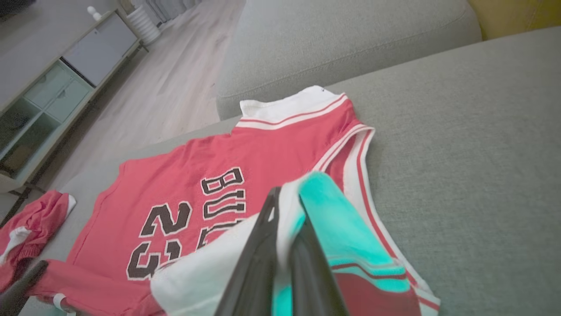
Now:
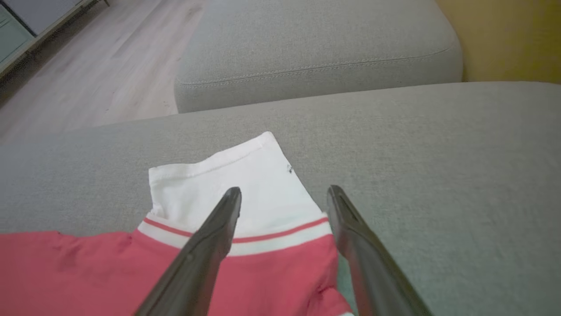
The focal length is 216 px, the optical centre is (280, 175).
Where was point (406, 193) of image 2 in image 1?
[427, 138]
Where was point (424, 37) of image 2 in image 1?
[435, 12]
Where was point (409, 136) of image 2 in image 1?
[425, 94]
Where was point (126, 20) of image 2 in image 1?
[164, 61]
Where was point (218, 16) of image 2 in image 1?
[245, 36]
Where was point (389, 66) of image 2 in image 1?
[404, 44]
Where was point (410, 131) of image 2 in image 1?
[425, 90]
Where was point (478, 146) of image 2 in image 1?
[492, 90]
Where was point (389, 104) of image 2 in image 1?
[405, 73]
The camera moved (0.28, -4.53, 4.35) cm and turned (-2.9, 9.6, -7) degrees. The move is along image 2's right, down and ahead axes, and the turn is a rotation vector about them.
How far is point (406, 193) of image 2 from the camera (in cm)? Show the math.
Match in image 1: (427, 138)
Lens distortion: small
Without the rotation = (427, 138) rotated by (2.9, -9.6, 7) degrees = (384, 145)
Shift in y = 145 − 193 = -48 px
Pixels from centre = 145 − 175 = -30 px
Depth = (focal length × move down − pixels from centre × move ahead) ÷ shift = (216 × (-4.53) − (-30) × 4.35) ÷ (-48) = (-978.48 − (-130.5)) ÷ (-48) = -847.98 ÷ (-48) = 17.7 cm
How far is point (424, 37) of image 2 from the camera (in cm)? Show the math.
Match in image 1: (435, 12)
Lens distortion: too large to triangulate
Depth ≈ 34.6 cm
